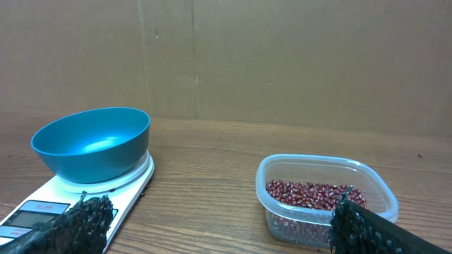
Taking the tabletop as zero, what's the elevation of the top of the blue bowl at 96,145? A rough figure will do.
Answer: 4 inches
